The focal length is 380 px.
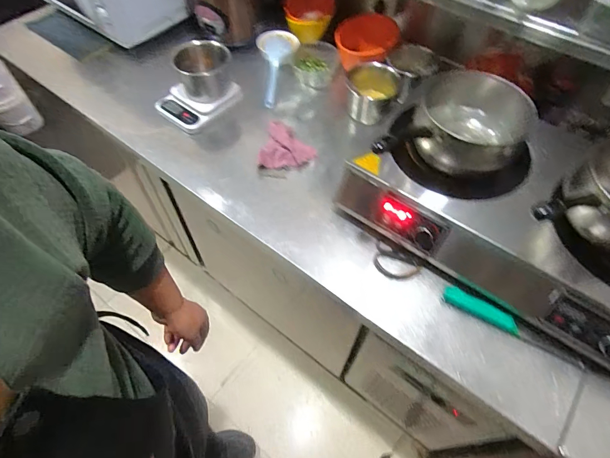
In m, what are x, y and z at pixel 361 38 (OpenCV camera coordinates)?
(0.147, -0.496, 0.980)

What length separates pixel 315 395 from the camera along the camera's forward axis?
4.323ft

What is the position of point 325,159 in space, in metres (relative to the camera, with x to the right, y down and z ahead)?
(0.050, -0.168, 0.906)

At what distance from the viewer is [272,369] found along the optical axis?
1.372 m

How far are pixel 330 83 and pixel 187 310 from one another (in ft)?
2.445

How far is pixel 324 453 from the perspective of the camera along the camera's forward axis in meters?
1.246

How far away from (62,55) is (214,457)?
1337 millimetres

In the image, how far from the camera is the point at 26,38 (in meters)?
1.155

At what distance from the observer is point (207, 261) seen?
1.371m

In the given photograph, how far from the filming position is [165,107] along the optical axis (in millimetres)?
953

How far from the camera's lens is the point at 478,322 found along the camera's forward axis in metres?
0.700

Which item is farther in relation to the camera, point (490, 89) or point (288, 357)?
point (288, 357)

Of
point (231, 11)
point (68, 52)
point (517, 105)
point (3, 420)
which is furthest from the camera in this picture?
point (68, 52)

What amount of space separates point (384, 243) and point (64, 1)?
1.186 metres

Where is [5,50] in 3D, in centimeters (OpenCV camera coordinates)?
(-93.1, -55.5, 117.3)

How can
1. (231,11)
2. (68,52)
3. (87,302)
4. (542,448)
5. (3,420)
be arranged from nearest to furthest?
(3,420) < (87,302) < (542,448) < (231,11) < (68,52)

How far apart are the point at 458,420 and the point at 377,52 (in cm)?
90.3

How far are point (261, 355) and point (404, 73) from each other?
106.0 centimetres

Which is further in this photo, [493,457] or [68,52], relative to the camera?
[68,52]

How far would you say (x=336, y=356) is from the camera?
4.350ft

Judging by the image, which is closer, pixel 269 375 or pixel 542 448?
pixel 542 448

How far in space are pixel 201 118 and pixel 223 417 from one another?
966 millimetres

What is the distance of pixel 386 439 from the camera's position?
1260 millimetres
